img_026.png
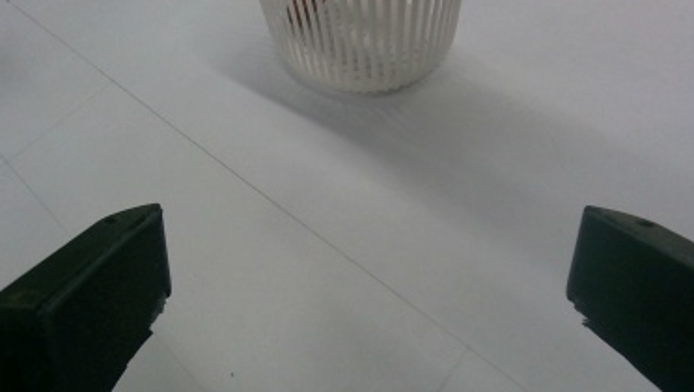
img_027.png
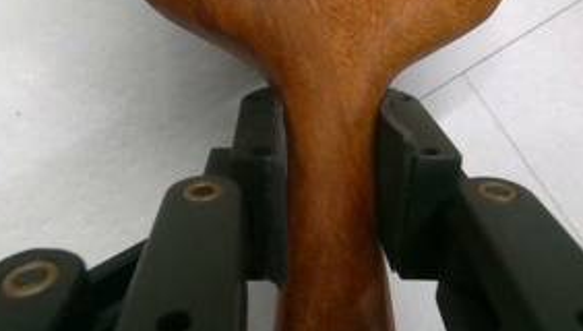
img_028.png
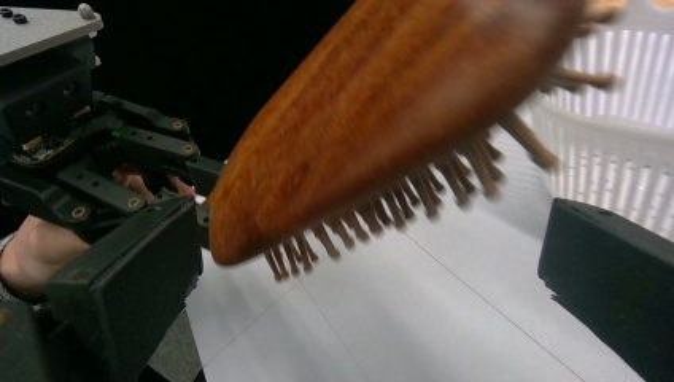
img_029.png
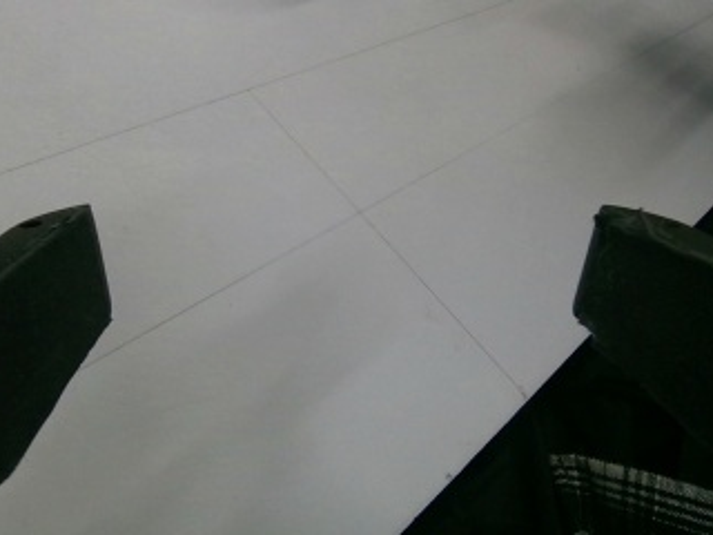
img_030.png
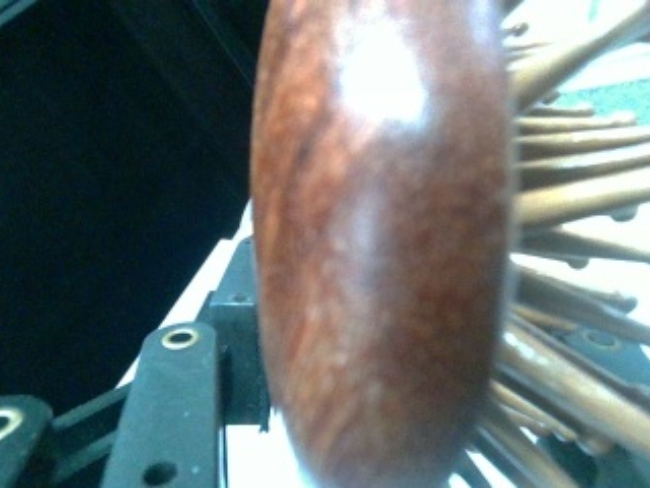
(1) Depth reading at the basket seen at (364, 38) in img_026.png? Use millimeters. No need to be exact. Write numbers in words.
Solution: Two hundred twenty-three millimetres
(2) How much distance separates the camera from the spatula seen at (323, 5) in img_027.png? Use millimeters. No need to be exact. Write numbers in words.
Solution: Ninety-two millimetres
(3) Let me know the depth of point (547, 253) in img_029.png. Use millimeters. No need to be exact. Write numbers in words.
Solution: Two hundred fifty-three millimetres
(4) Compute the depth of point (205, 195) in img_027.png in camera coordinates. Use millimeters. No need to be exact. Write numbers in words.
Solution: Eighty millimetres
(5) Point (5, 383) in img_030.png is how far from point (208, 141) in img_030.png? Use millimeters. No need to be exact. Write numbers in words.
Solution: Seven hundred ninety-eight millimetres
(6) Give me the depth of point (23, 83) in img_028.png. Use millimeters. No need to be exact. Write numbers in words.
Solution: One hundred fifty-six millimetres
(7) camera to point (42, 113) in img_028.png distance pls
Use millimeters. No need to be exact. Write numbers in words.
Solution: One hundred sixty-six millimetres
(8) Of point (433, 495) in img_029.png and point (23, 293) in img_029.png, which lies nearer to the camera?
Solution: Point (23, 293) in img_029.png
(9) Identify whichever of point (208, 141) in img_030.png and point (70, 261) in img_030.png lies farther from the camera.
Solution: Point (208, 141) in img_030.png
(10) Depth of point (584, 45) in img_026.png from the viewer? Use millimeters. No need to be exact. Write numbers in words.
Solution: Two hundred sixty-eight millimetres
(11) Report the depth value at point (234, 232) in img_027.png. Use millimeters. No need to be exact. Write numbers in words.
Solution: Sixty-eight millimetres
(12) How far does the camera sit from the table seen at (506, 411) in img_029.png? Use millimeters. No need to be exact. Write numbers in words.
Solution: Two hundred millimetres
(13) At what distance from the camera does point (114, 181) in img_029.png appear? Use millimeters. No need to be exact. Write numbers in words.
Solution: One hundred ninety-nine millimetres
